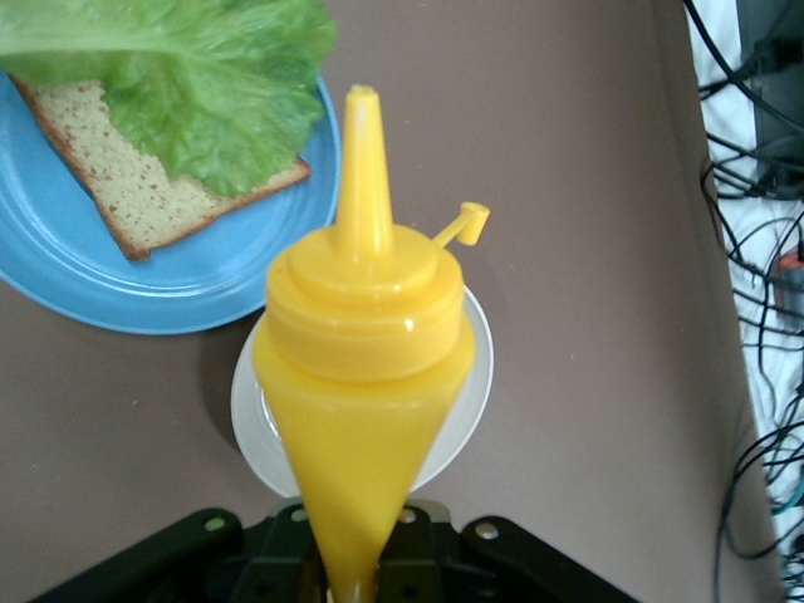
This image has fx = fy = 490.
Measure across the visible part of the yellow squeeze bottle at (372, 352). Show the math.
Actual span ≈ 3.7 cm
Endpoints: (266, 308), (458, 389)
Apparent span = √((458 − 266)² + (389 − 308)²) = 208 px
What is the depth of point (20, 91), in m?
0.229
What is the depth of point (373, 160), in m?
0.081
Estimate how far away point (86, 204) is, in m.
0.265
